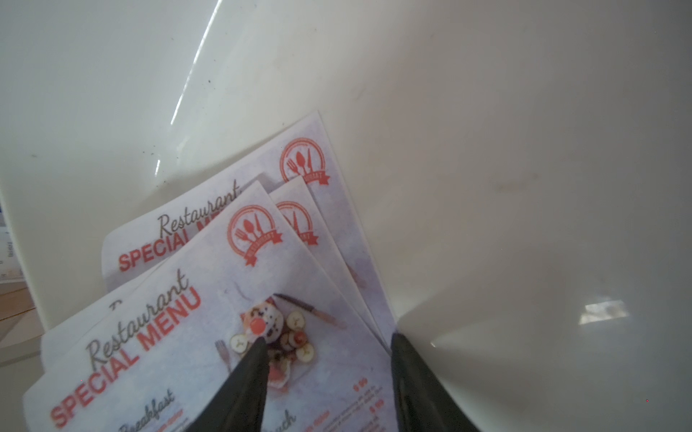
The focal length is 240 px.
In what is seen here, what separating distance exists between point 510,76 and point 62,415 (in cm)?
20.4

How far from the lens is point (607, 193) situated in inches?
2.23

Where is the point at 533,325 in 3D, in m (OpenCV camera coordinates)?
(0.059, 0.031, 0.071)

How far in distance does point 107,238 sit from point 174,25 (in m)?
0.10

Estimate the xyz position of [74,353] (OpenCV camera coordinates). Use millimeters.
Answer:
(-116, 59, 109)

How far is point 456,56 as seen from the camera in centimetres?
6.8

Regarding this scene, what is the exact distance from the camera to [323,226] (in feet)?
0.32

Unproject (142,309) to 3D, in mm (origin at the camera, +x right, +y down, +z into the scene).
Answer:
(-83, 39, 105)

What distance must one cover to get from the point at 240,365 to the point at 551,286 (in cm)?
9.4

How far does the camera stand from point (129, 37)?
4.06 inches

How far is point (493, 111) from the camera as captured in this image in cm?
6.6

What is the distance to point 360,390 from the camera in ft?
0.31

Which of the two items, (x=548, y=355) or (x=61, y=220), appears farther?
(x=61, y=220)

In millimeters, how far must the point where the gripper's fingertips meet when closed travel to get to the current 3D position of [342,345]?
4

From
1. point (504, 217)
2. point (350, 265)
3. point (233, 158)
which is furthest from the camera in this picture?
point (233, 158)

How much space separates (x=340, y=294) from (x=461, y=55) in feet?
0.27

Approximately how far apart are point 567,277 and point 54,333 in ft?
0.66

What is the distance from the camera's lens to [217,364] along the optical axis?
102 millimetres

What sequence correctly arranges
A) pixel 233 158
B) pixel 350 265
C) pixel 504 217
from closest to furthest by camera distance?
pixel 504 217, pixel 350 265, pixel 233 158

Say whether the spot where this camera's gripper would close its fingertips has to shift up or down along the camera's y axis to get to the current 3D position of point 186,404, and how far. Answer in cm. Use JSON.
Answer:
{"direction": "down", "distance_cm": 2.6}

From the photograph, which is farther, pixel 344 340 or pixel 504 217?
pixel 344 340

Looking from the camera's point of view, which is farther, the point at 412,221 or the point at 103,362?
the point at 103,362

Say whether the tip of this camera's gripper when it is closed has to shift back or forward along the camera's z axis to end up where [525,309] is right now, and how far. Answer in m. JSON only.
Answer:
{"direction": "back", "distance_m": 0.024}

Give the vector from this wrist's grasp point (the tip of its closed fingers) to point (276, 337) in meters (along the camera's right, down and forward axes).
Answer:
(-0.023, -0.004, 0.002)

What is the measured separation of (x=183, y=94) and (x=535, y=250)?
16.1cm

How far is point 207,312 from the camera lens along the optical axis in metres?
0.10

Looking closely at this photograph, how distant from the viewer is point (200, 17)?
108mm
